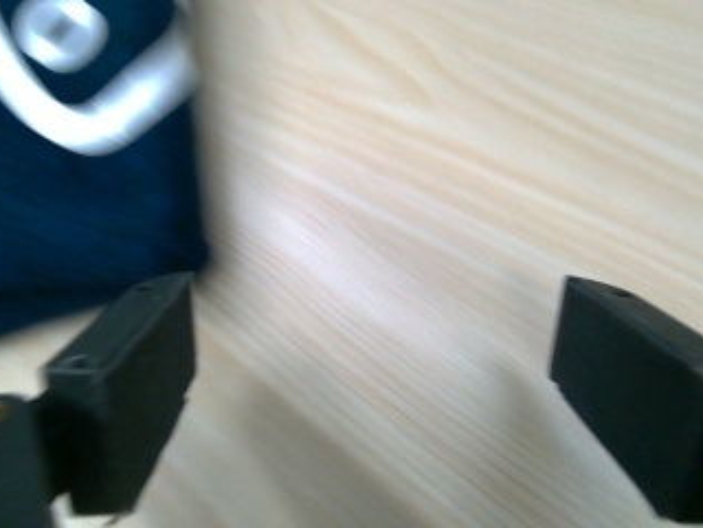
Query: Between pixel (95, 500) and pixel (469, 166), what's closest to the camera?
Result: pixel (95, 500)
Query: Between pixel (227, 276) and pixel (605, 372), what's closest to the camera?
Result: pixel (605, 372)
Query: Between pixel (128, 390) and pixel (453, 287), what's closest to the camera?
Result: pixel (128, 390)
